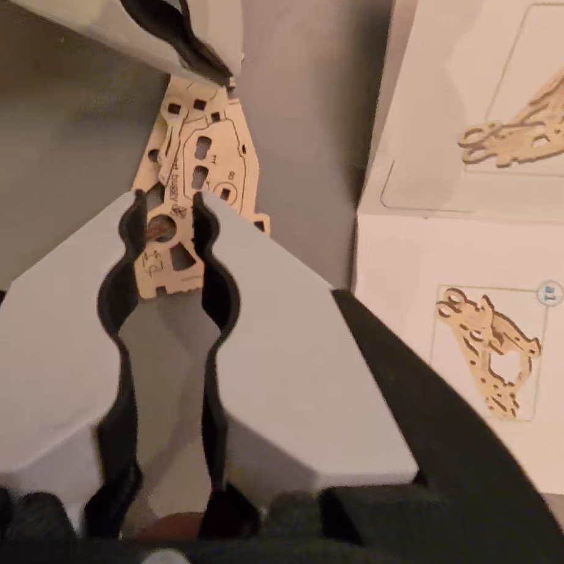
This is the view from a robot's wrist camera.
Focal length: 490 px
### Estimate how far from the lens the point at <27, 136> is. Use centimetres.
The depth is 15.1 cm.

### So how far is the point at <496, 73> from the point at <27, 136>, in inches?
roughly 5.6 in

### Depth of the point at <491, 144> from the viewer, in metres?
It's about 0.157 m away.

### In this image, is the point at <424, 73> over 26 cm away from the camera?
no

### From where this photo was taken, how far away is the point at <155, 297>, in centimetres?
Around 16.5 cm.

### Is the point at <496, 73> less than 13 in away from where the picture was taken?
yes

